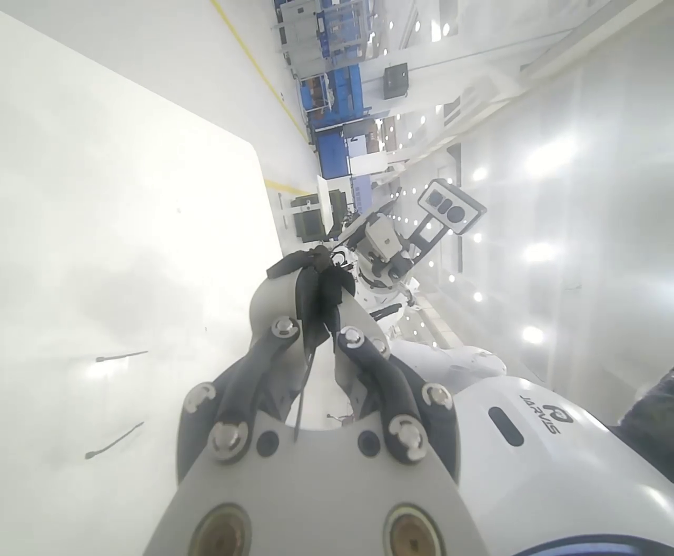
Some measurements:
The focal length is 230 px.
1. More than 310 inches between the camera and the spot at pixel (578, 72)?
no
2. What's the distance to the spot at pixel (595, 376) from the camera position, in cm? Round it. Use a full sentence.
The spot at pixel (595, 376) lies at roughly 363 centimetres from the camera.
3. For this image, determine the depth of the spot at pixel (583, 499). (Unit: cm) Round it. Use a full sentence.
In this image, the depth of the spot at pixel (583, 499) is roughly 29 centimetres.
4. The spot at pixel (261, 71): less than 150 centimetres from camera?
no
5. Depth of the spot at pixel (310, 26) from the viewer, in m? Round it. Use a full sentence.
The spot at pixel (310, 26) lies at roughly 3.87 metres from the camera.
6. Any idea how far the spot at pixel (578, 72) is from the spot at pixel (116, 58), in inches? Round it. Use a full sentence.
The vector from the spot at pixel (578, 72) to the spot at pixel (116, 58) has a length of 218 inches.
